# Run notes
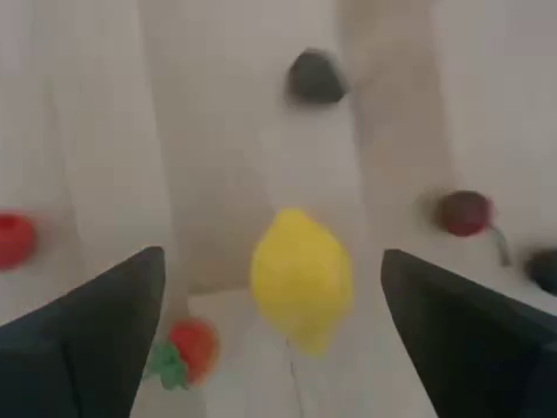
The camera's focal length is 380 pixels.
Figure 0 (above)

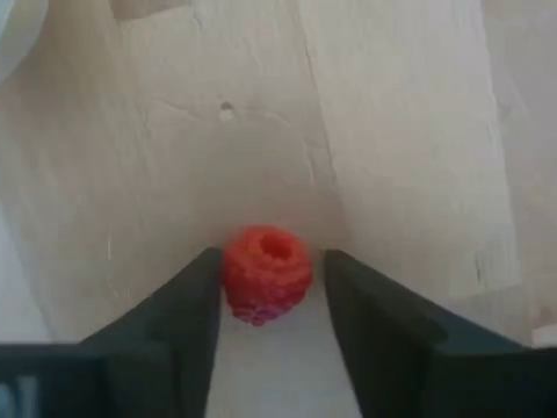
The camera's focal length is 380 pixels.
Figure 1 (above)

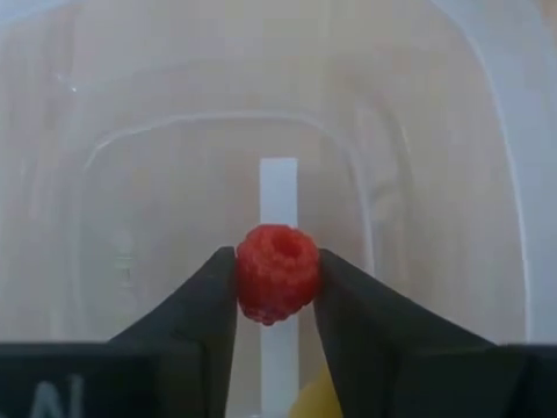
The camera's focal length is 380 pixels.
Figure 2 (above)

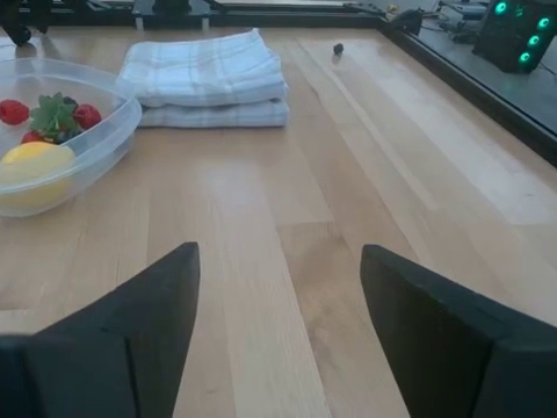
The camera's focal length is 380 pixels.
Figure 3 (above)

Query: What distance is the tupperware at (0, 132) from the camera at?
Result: Roughly 32.4 centimeters
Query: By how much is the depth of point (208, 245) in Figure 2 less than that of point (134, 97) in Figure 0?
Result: 3.9 centimeters
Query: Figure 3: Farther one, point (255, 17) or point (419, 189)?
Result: Point (255, 17)
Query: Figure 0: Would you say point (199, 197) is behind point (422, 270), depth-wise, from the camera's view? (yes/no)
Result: Yes
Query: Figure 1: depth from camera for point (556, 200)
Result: Roughly 10.9 centimeters
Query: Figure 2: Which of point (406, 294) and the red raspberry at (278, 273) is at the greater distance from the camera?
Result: Point (406, 294)
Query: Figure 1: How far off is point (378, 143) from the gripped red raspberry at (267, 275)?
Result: Roughly 4.6 centimeters
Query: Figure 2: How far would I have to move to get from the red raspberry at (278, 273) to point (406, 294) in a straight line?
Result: Roughly 5.2 centimeters
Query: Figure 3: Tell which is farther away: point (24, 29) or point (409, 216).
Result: Point (24, 29)
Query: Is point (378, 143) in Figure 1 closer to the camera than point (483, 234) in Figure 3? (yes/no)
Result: Yes
